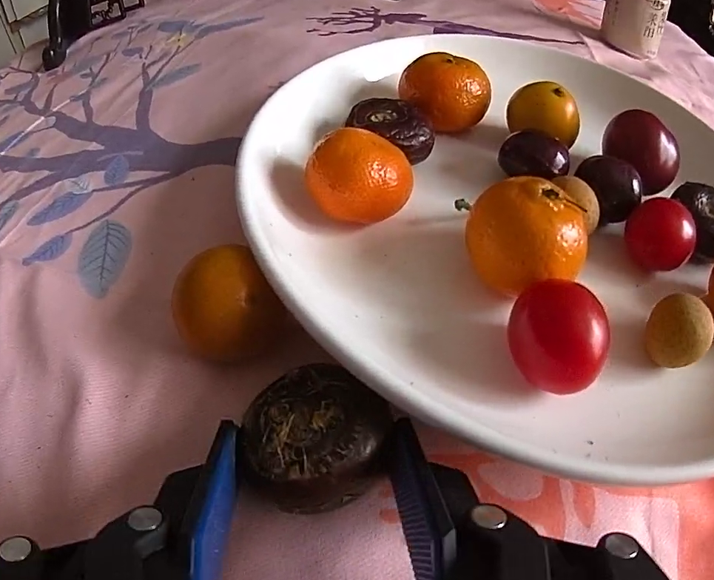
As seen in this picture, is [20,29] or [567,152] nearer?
[567,152]

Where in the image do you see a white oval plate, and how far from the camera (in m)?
[399, 308], 0.146 m

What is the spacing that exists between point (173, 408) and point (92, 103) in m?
0.267

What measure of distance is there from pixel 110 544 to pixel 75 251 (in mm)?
155

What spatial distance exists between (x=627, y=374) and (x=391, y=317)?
0.272ft

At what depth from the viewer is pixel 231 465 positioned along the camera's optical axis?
0.099m

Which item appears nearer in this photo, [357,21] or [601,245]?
[601,245]

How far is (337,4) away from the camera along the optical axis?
0.381m

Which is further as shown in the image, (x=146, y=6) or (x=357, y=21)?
(x=146, y=6)

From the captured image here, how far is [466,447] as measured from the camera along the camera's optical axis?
0.410ft

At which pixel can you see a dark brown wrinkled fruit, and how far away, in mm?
(314, 438), 103 mm

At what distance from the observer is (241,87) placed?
0.838ft

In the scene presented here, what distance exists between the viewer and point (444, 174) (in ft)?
0.631

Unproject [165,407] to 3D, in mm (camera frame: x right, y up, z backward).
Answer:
(-60, -37, -131)

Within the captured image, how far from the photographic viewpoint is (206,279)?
124 millimetres

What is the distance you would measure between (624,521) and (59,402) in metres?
0.188

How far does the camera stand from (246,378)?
138 mm

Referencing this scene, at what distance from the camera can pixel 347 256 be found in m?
0.159

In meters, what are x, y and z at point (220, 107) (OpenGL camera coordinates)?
(-0.077, 0.107, -0.242)
